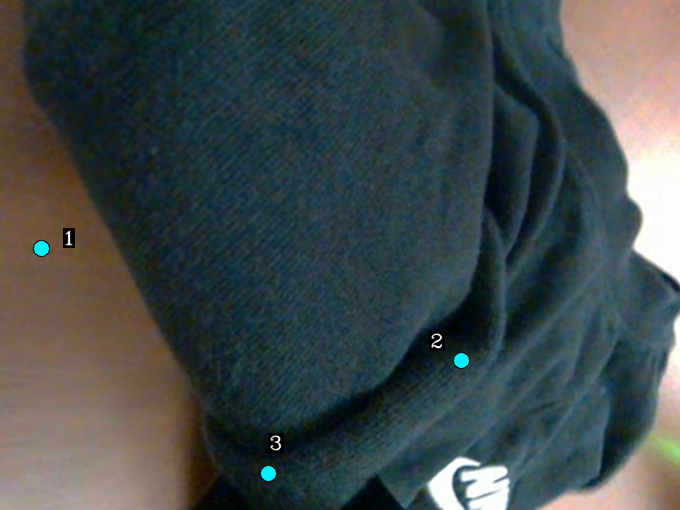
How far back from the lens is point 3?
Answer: 2.5 inches
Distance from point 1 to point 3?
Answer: 3.0 inches
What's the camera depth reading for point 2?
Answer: 3.7 inches
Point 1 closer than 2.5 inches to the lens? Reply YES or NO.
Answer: NO
